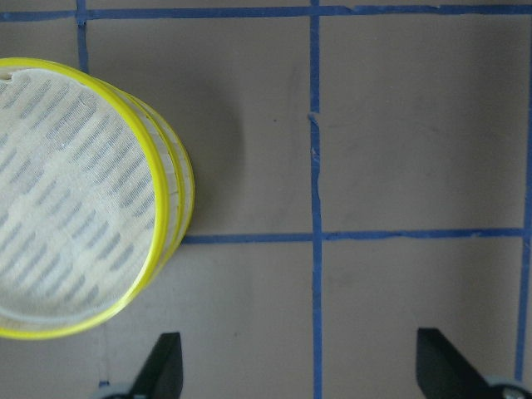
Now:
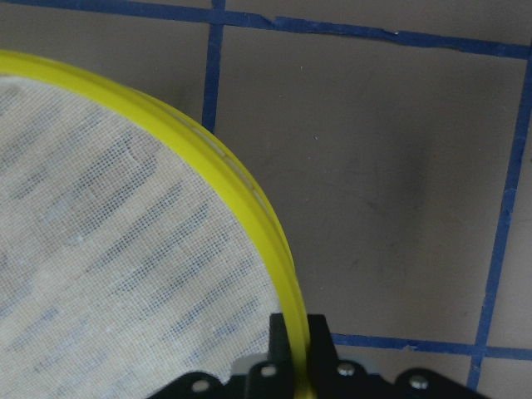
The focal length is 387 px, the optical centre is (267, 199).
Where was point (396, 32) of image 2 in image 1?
[438, 6]
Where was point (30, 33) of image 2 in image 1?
[186, 37]
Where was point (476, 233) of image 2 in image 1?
[513, 142]
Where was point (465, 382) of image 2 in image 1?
[520, 258]
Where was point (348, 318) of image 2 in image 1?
[428, 217]
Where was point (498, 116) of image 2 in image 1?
[516, 56]
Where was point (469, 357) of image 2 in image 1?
[521, 238]
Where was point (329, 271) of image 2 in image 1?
[410, 183]
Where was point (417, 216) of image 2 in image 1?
[469, 134]
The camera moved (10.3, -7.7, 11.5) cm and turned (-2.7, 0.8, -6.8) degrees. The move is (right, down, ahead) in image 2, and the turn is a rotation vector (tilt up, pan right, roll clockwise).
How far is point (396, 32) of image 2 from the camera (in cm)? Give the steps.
Match in image 1: (438, 6)
Lens distortion: small
Without the rotation = (438, 6) rotated by (2.7, -0.8, 6.8) degrees = (459, 6)
Parallax in x = 459 - 396 = 63 px
Pixels from centre = 459 - 267 = 192 px
Depth = (focal length · move right - pixels from centre · move ahead) / parallax = (387 · 10.3 - 192 · 11.5) / 63 = (3986.1 - 2208) / 63 = 1778.1 / 63 = 28.2 cm
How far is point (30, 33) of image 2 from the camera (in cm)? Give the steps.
Match in image 1: (186, 37)
Lens distortion: small
Without the rotation = (186, 37) rotated by (2.7, -0.8, 6.8) degrees = (200, 6)
Parallax in x = 200 - 30 = 170 px
Pixels from centre = 200 - 267 = -67 px
Depth = (focal length · move right - pixels from centre · move ahead) / parallax = (387 · 10.3 - (-67) · 11.5) / 170 = (3986.1 - (-770.5)) / 170 = 4756.6 / 170 = 28.0 cm
